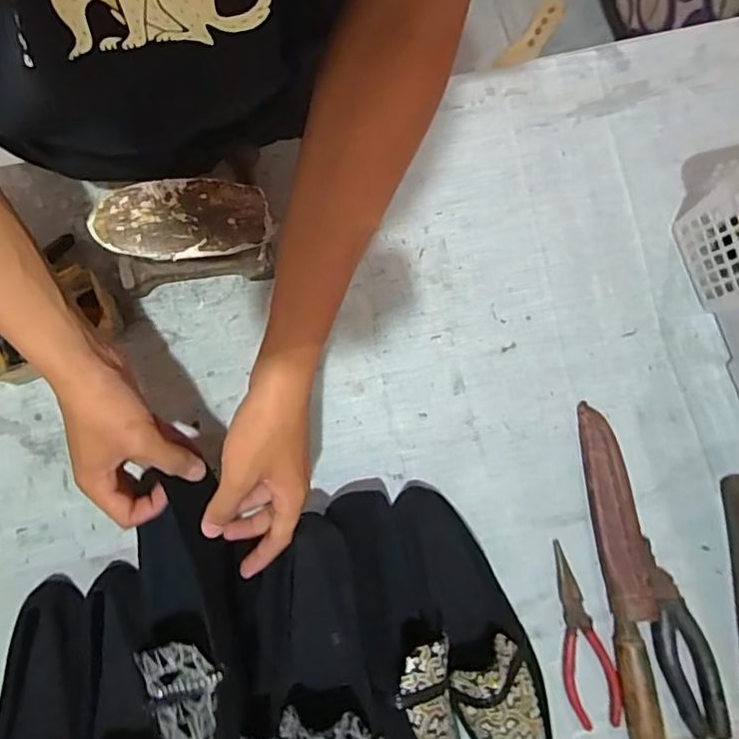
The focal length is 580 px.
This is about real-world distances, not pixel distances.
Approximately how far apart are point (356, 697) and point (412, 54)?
483 mm

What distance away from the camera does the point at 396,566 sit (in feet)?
1.782

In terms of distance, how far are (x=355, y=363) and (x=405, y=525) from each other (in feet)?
0.528

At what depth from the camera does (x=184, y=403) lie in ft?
1.877

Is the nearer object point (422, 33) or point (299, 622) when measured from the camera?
point (422, 33)

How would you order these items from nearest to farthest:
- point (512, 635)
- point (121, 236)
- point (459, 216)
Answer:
point (121, 236), point (512, 635), point (459, 216)

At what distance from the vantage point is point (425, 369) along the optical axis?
0.601 meters

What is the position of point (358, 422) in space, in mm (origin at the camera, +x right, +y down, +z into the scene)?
(-14, 50, 584)

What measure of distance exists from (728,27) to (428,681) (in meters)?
0.755

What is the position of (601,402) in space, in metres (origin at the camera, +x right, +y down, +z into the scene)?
(0.229, 0.029, 0.614)

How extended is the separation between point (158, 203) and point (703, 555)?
0.595 metres

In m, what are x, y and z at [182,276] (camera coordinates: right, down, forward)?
(-0.188, -0.095, 0.553)

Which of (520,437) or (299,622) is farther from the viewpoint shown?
(520,437)

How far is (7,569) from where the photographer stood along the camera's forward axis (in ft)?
1.748

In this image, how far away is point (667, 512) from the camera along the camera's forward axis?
1.996ft

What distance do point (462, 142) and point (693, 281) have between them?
0.283m

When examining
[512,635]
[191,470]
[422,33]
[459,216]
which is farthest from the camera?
[459,216]

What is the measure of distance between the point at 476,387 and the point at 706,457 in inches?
9.38

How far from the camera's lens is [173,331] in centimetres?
57.3

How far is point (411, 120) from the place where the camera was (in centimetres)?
34.7

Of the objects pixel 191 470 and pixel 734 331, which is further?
pixel 734 331

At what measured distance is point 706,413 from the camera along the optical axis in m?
0.631

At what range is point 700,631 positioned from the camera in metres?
0.590
